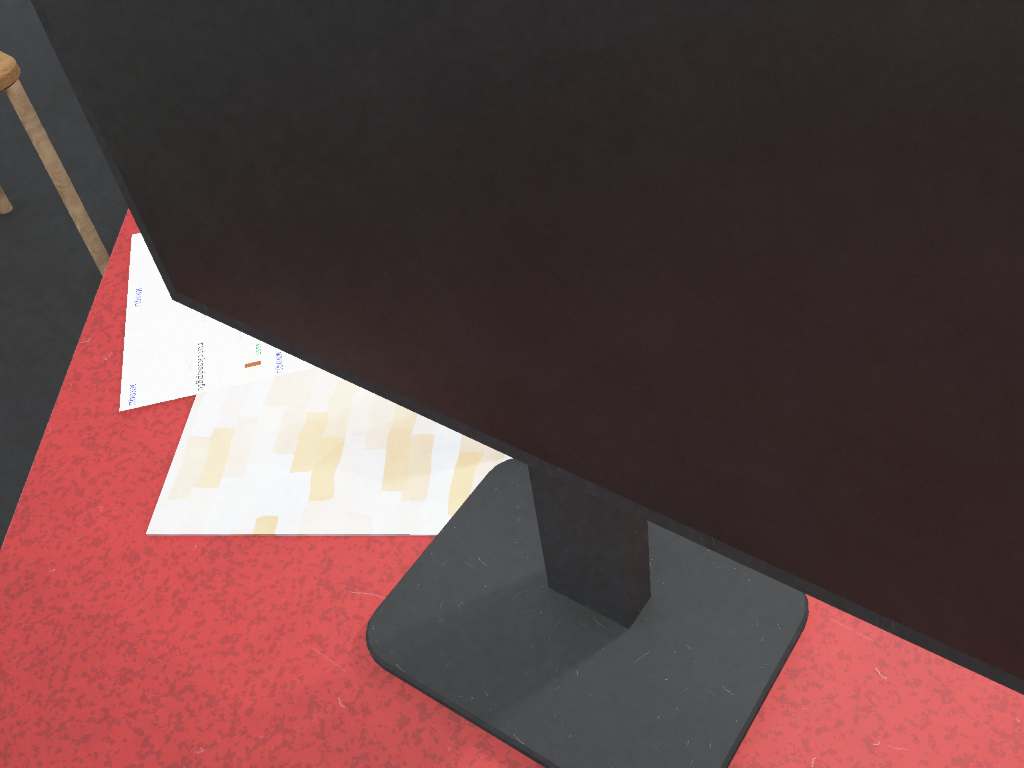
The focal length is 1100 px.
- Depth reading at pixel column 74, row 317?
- Around 205.8 centimetres.
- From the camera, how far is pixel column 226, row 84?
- Estimated at 46.9 centimetres.
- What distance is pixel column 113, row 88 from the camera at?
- Its depth is about 52.7 centimetres.
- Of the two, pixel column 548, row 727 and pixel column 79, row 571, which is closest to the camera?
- That would be pixel column 548, row 727.
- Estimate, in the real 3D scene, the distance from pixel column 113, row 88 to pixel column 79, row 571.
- Best guess: 33.6 centimetres.
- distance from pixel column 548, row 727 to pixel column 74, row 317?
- Roughly 171.9 centimetres.
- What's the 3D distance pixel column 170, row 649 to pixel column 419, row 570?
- Around 15.8 centimetres.
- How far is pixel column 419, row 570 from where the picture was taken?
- Maybe 66.9 centimetres.
